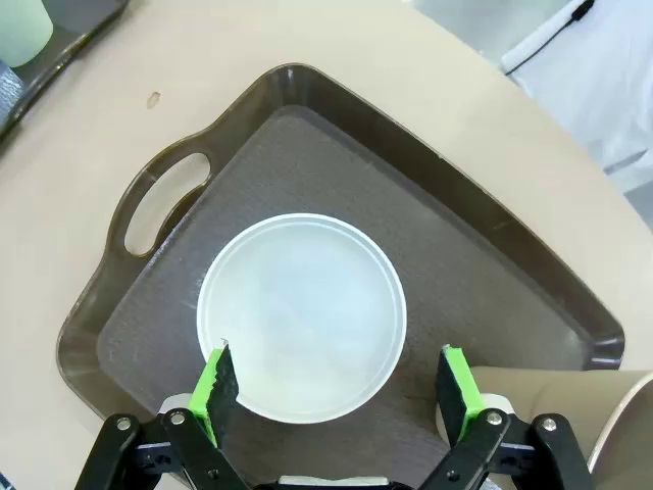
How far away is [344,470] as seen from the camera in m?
0.230

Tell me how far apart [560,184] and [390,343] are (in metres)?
0.235

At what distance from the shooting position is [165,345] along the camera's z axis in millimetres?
230

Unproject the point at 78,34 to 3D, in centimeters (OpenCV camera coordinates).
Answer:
(-25.0, -21.7, 25.7)

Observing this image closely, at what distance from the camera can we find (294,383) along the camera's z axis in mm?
211

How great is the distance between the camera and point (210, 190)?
252 millimetres

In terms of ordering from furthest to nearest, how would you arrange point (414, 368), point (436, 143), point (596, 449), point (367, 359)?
point (436, 143), point (414, 368), point (367, 359), point (596, 449)

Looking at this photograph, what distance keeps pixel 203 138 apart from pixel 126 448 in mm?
210

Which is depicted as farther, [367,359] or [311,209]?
[311,209]

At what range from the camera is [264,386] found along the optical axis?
0.200 m

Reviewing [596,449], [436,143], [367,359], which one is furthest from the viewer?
[436,143]

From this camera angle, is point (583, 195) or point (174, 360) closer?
point (174, 360)

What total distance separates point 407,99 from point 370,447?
0.273m

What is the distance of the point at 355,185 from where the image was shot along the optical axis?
0.870 ft

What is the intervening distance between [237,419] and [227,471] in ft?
0.568

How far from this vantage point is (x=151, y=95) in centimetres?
26.1

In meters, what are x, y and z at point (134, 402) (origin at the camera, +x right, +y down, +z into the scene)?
(-0.137, 0.104, 0.218)

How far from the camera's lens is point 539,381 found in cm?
16.0

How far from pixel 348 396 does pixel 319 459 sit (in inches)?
2.91

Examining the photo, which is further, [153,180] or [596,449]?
[153,180]

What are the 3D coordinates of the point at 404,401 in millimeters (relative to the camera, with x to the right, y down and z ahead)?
(52, 104, 243)

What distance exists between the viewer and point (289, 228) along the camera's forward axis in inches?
8.32

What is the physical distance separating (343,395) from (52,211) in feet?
0.847
